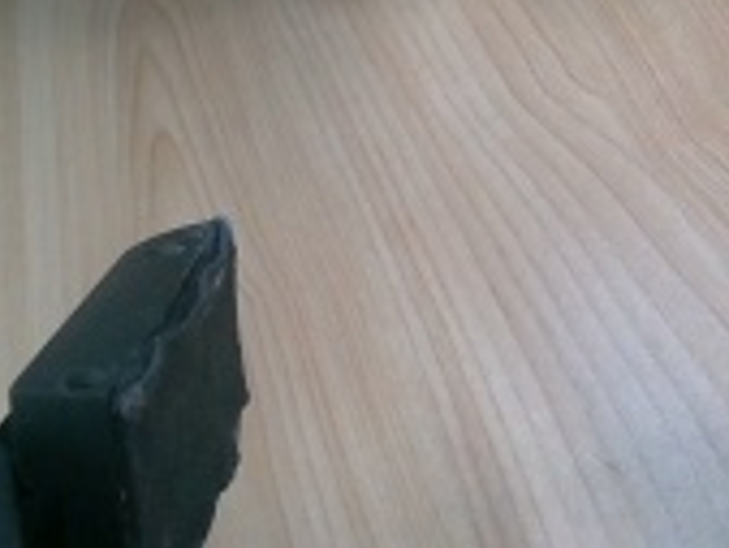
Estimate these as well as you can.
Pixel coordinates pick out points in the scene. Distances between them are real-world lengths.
### Calculate the distance from the spot at pixel (329,248) to the spot at pixel (399,286).
2.5 cm

### Now find how far the spot at pixel (476,153) is from the spot at pixel (252,450).
A. 4.9 cm B. 10.8 cm
B

### How far away from the viewer does the spot at pixel (252,450) sit?
A. 22.5 cm B. 10.6 cm
A

### Say how far the spot at pixel (161,347) is from the spot at pixel (248,196).
A. 42.0 cm B. 20.5 cm C. 85.9 cm D. 10.0 cm
B

### Which is nearer to us in this shot, the spot at pixel (476,153) or the spot at pixel (273,23)?
A. the spot at pixel (476,153) B. the spot at pixel (273,23)
A

### Please report how much more distance separates the camera from the spot at pixel (329,248) than from the spot at pixel (161,347).
A. 73.9 cm B. 18.2 cm C. 36.7 cm
B

### does the camera sit more than 60 cm from the spot at pixel (399,286)
A. Yes B. No
B

### Depth to the spot at pixel (248,196), please.
A. 28.0 cm B. 56.8 cm
A

